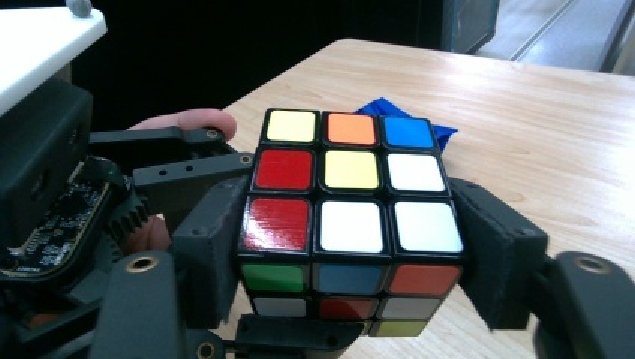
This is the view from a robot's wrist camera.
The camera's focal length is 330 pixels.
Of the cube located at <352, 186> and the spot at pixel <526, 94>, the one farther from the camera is the spot at pixel <526, 94>.
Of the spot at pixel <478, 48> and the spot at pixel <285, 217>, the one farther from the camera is the spot at pixel <478, 48>.
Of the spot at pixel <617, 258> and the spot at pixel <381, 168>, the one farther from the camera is the spot at pixel <617, 258>.
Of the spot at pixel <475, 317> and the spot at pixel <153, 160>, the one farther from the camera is the spot at pixel <475, 317>.
